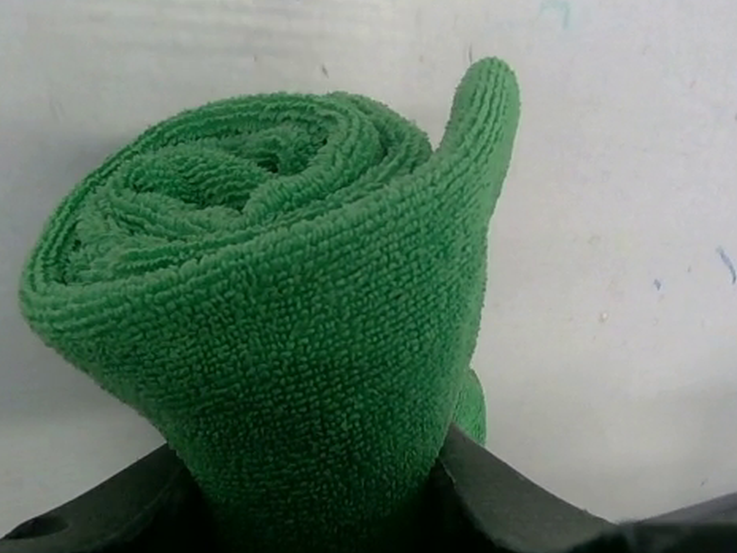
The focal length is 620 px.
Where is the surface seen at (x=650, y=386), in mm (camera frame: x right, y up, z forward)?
(130, -51, 284)

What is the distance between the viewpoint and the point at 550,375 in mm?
254

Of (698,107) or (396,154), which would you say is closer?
(396,154)

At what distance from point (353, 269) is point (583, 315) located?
0.662ft

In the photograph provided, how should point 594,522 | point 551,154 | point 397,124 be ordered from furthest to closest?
point 551,154 > point 397,124 > point 594,522

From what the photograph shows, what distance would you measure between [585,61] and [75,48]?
0.537 ft

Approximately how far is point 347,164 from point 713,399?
294 mm

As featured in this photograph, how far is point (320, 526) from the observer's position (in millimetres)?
86

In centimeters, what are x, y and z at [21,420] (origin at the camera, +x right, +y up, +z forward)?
(-9.7, -4.0, 16.9)

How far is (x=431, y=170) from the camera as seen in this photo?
7.9cm

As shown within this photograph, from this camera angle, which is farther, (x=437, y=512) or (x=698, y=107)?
(x=698, y=107)

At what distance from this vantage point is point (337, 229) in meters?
0.070

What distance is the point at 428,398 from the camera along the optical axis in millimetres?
86

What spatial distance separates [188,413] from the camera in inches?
3.01

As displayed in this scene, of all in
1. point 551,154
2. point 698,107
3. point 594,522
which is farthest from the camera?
point 698,107

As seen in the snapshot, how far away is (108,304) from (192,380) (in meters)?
0.013

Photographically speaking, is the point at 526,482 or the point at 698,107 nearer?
the point at 526,482

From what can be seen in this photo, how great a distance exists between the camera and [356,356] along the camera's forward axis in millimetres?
76

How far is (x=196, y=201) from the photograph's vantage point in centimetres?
9.4

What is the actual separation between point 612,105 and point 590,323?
0.283ft

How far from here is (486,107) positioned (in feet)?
0.302

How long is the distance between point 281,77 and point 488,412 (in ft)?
0.487

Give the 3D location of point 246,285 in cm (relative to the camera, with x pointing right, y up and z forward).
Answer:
(-1.4, -0.1, 6.9)
